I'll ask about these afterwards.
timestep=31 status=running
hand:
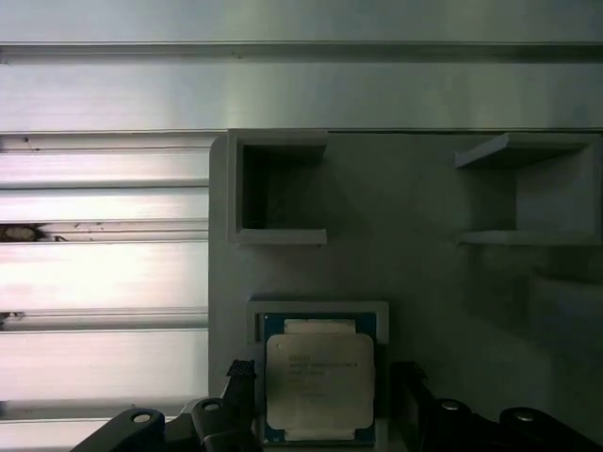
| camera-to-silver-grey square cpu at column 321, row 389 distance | 14.8 cm. |
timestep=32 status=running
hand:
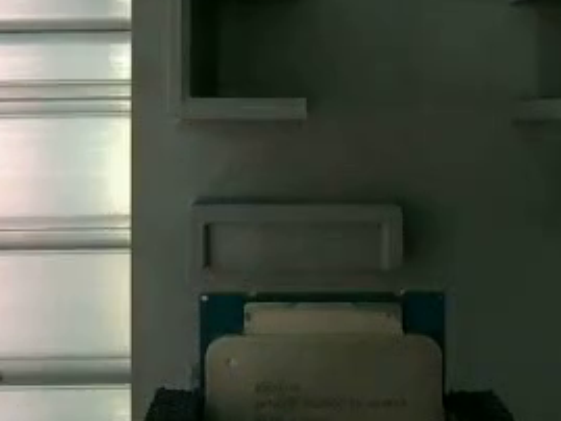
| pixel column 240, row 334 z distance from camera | 15.2 cm. |
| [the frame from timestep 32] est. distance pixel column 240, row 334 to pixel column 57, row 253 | 10.8 cm. |
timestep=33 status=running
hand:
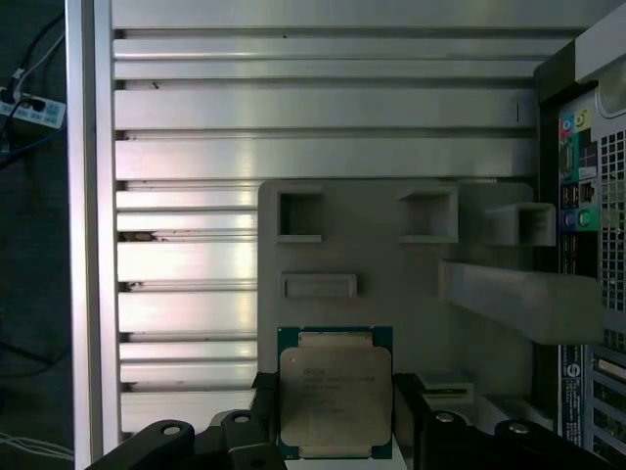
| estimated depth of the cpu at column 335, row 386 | 14.4 cm. |
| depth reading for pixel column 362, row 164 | 30.5 cm. |
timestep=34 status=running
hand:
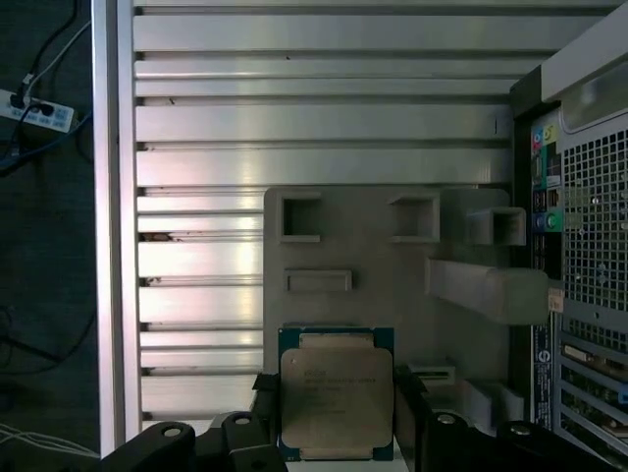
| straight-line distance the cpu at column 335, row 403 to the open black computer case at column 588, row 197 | 23.6 cm. |
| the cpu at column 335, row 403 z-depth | 14.2 cm. |
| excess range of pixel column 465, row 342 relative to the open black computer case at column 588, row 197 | 7.8 cm. |
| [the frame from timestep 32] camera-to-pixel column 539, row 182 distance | 23.8 cm. |
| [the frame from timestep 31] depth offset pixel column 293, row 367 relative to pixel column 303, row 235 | 2.3 cm. |
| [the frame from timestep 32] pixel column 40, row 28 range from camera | 23.5 cm. |
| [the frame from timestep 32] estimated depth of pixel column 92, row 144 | 23.9 cm. |
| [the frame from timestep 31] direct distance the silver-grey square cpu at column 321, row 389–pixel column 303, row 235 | 6.6 cm. |
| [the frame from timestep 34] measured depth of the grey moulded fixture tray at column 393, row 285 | 33.9 cm. |
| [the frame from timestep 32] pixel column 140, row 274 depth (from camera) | 23.7 cm. |
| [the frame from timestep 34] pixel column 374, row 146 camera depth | 34.5 cm. |
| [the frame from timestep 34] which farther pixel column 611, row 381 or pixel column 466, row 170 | Pixel column 466, row 170. |
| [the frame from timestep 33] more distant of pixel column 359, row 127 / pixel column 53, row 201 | Pixel column 53, row 201. |
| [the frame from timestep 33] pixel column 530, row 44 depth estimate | 30.7 cm. |
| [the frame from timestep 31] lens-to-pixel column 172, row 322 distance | 16.8 cm. |
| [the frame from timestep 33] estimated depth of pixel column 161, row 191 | 30.3 cm. |
